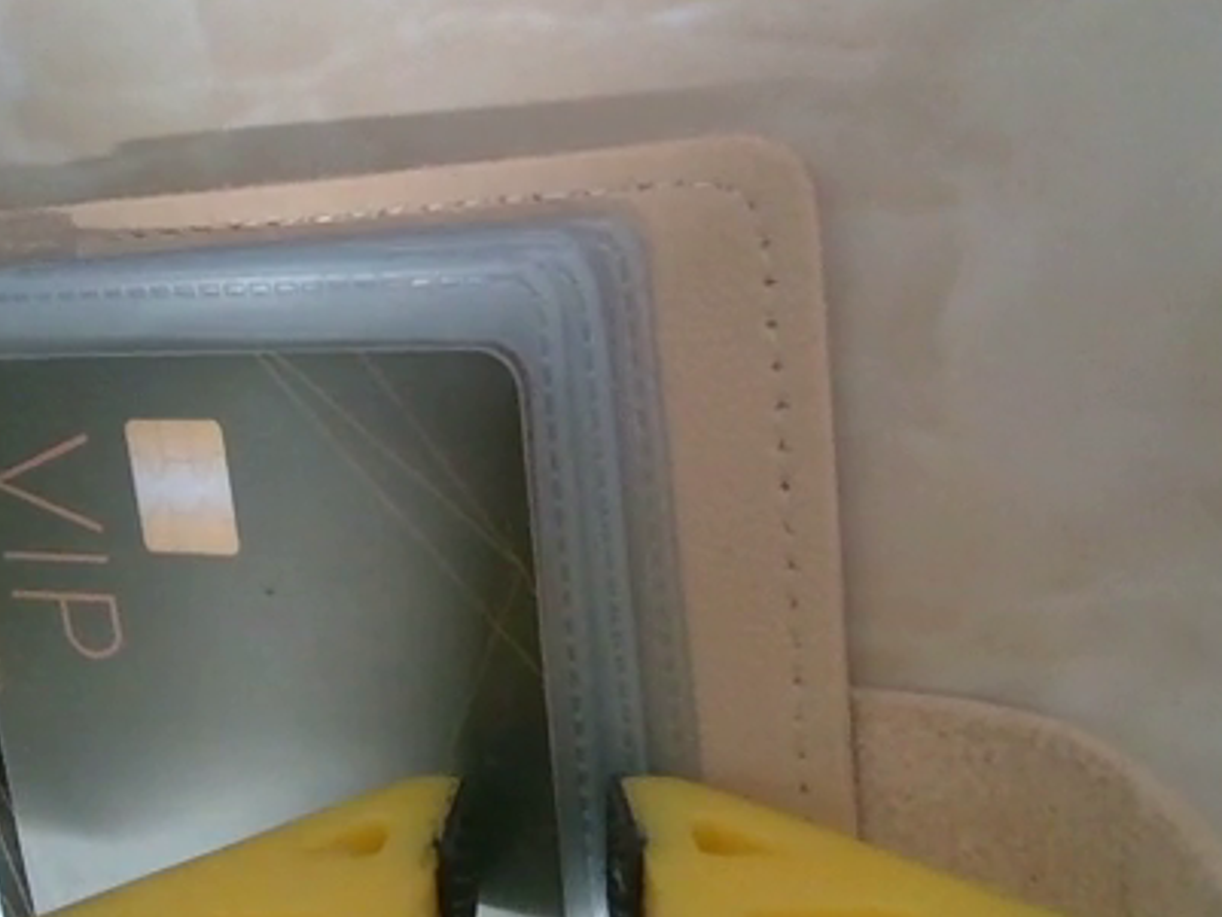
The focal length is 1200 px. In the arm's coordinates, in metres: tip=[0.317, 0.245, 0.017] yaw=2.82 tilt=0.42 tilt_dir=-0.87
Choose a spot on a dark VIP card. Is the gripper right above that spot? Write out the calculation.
Dark VIP card: at (236, 580)
Going straight down, the gripper lands at: (552, 823)
Offset right in the picture ~ -0.027 m
Offset up in the picture ~ 0.017 m
Picture right, in the arm's axes = (cos(yaw), sin(yaw)) = (cos(2.82), sin(2.82)) = (-0.949, 0.316)
Picture up, in the arm's axes = (-sin(yaw), cos(yaw)) = (-0.316, -0.949)
Move = offset right * picture right + offset up * picture up = -0.027 * (-0.949, 0.316) + 0.017 * (-0.316, -0.949) = (0.020, -0.025) m
New position = tip + move = (0.317, 0.245) + (0.020, -0.025) = (0.337, 0.220) m
Distance to move = sqrt(0.020**2 + (-0.025)**2) = 0.032 m
Lined up (within 0.02 m)? 0.032 >= 0.02, so no
